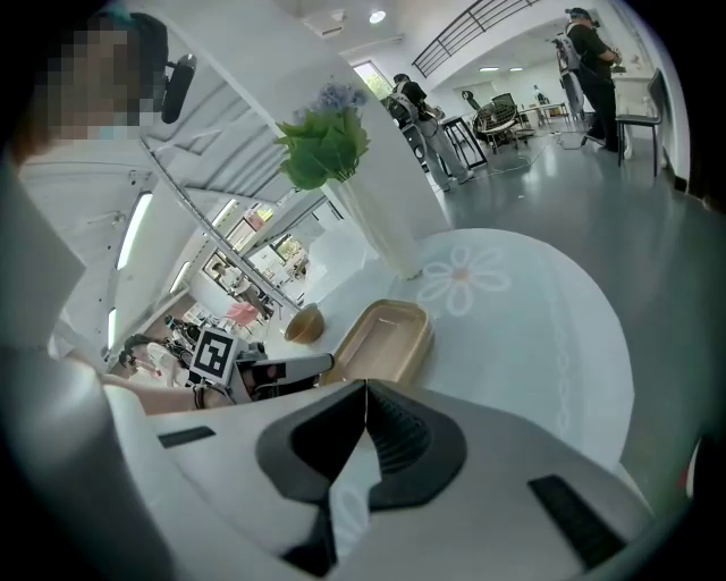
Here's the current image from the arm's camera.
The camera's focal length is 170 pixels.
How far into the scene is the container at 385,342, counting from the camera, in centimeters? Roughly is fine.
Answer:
I'd estimate 23cm.
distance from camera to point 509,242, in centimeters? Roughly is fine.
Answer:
It's about 23cm away.
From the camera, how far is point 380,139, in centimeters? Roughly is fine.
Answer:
Roughly 34cm from the viewpoint.
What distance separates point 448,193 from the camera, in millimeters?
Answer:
The camera is 1830mm from point 448,193.
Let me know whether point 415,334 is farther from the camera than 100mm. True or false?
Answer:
true
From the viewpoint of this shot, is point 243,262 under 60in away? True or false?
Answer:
true
